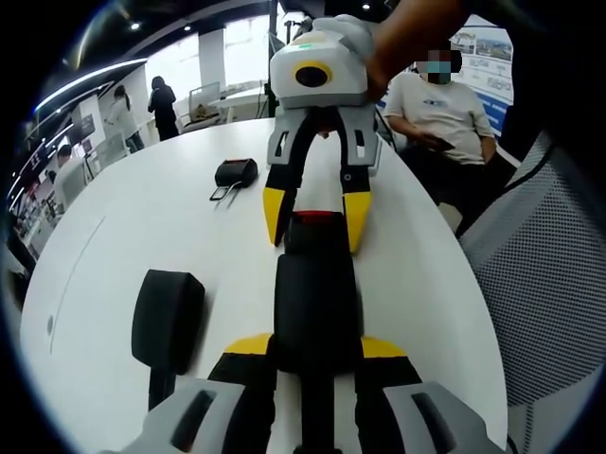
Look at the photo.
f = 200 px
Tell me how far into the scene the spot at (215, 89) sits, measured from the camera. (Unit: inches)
72.8

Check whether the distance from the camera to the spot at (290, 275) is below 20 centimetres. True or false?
true

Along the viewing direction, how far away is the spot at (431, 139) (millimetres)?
652

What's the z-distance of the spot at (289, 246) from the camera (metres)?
0.150

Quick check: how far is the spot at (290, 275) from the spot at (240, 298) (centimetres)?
5.5

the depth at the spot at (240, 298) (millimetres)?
144

